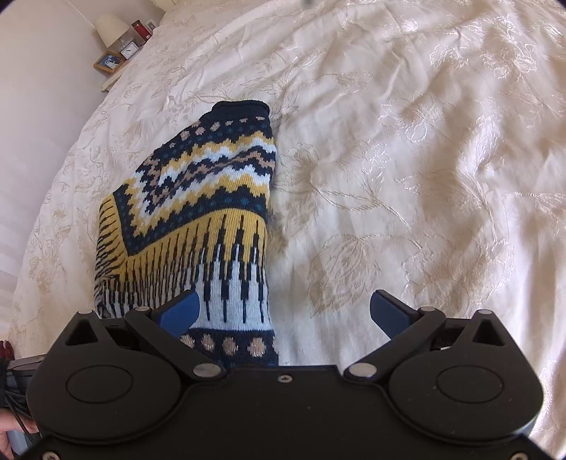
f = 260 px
[request] Camera-to-surface at x=397, y=318 range? Give it in mm. Leave out the unit.
[reply] 97
[request] From the camera, how far is the surface at x=112, y=253? Give it in mm. Leave out the unit.
[reply] 247
[request] depth from camera for the surface at x=449, y=112
Give it in mm. Leave out the unit.
[reply] 193
[request] Checking: how far is the surface at x=251, y=314 from my camera right now? Give it in mm. Leave out the unit.
[reply] 165
[request] distance camera the surface at x=256, y=289
Give it in mm. Leave out the unit.
[reply] 174
[request] Would you say the surface at x=440, y=282 lies more than 65 millimetres from where the camera is? Write 1 for yes and 0 for no.
[reply] 1
